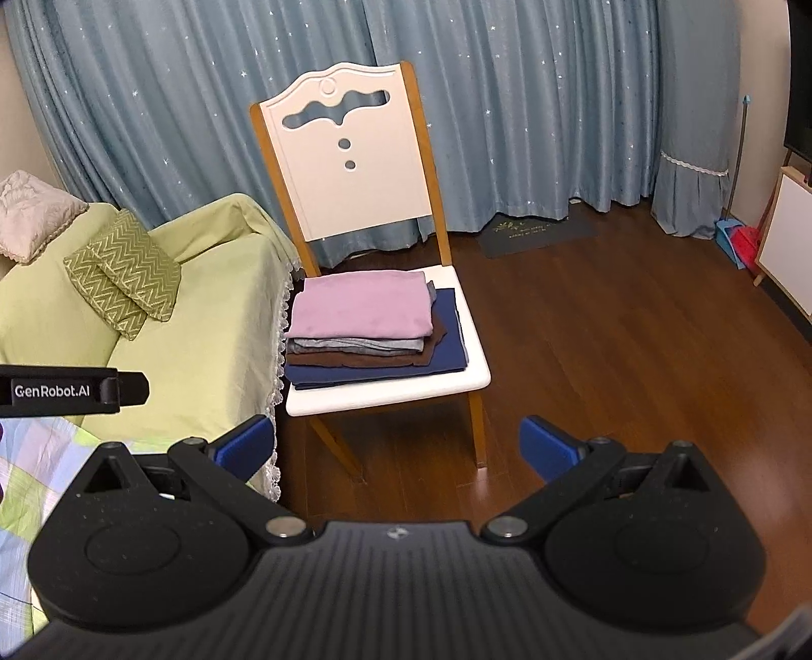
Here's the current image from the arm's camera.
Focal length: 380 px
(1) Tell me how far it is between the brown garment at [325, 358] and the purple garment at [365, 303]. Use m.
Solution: 0.125 metres
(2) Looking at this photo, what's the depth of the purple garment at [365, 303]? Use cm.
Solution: 70.7 centimetres
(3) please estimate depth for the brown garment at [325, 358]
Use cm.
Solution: 68.6 centimetres
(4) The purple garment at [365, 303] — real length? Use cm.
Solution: 26.5 centimetres
